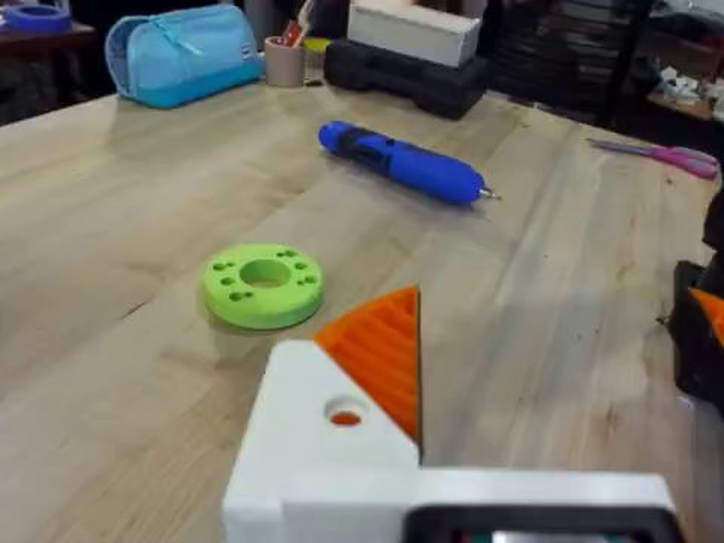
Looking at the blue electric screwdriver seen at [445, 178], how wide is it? 0.045 m
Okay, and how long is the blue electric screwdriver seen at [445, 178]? 0.217 m
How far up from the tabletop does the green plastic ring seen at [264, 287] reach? 0.019 m
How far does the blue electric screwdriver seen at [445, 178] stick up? 0.038 m
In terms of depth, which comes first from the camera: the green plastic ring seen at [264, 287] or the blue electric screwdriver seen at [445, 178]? the green plastic ring
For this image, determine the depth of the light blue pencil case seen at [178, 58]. 0.678 m
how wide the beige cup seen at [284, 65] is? 0.055 m
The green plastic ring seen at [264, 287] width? 0.085 m
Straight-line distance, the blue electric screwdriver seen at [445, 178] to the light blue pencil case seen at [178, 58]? 0.375 m
